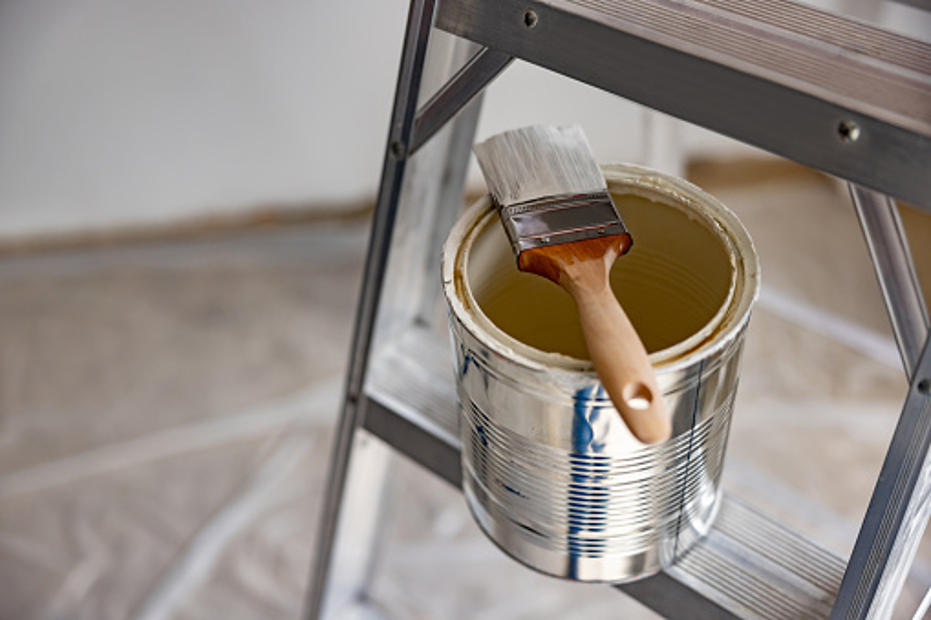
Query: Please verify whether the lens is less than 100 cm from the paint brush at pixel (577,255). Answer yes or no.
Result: yes
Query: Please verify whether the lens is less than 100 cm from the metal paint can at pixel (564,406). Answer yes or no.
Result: yes
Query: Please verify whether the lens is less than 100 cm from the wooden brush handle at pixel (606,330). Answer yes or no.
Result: yes
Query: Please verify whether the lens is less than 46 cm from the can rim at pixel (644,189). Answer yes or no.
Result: no
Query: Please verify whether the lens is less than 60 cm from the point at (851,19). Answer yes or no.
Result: no
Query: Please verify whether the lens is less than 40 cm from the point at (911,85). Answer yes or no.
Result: no
